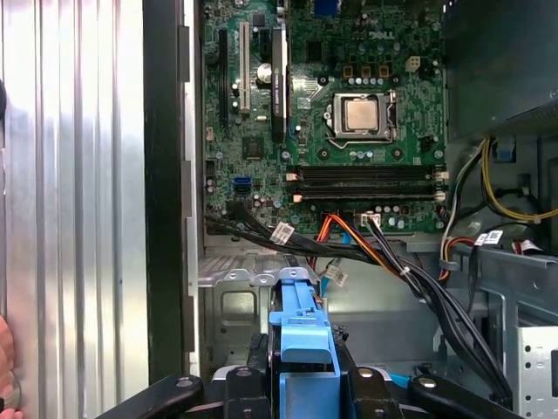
[INFO] the processor socket at (357, 117) span: 73 mm
[INFO] 3D distance between the processor socket at (357, 117) and the motherboard at (324, 122): 33 mm
[INFO] width (the processor socket at (357, 117)): 50 mm
[INFO] the motherboard at (324, 122) z-depth: 350 mm
